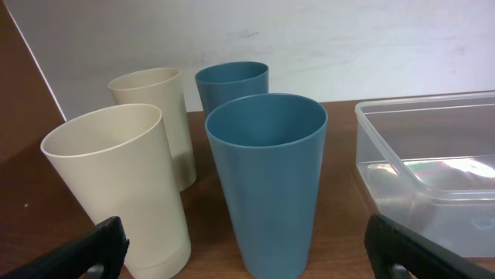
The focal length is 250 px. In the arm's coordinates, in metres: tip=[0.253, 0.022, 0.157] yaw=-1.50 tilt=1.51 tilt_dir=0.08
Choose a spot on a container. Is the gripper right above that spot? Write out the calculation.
Container: at (425, 154)
Going straight down, the gripper lands: below the image
Gap right in the image ~ 0.254 m
Gap up in the image ~ 0.250 m
Image right, in the arm's axes = (cos(yaw), sin(yaw)) = (cos(-1.50), sin(-1.50)) = (0.071, -0.997)
Image up, in the arm's axes = (-sin(yaw), cos(yaw)) = (0.997, 0.071)
Move = gap right * image right + gap up * image up = 0.254 * (0.071, -0.997) + 0.250 * (0.997, 0.071) = (0.267, -0.235) m
New position = tip + move = (0.253, 0.022) + (0.267, -0.235) = (0.520, -0.213) m
Distance to move = sqrt(0.267**2 + (-0.235)**2) = 0.356 m
Lined up (within 0.02 m)? 0.356 >= 0.02, so no
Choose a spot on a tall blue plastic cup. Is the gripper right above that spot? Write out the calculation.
Tall blue plastic cup: at (267, 127)
Going straight down, the gripper lands: below the image
Gap right in the image ~ 0.015 m
Gap up in the image ~ 0.148 m
Image right, in the arm's axes = (cos(yaw), sin(yaw)) = (cos(-1.50), sin(-1.50)) = (0.071, -0.997)
Image up, in the arm's axes = (-sin(yaw), cos(yaw)) = (0.997, 0.071)
Move = gap right * image right + gap up * image up = 0.015 * (0.071, -0.997) + 0.148 * (0.997, 0.071) = (0.149, -0.004) m
New position = tip + move = (0.253, 0.022) + (0.149, -0.004) = (0.402, 0.018) m
Distance to move = sqrt(0.149**2 + (-0.004)**2) = 0.149 m
Lined up (within 0.02 m)? 0.149 >= 0.02, so no
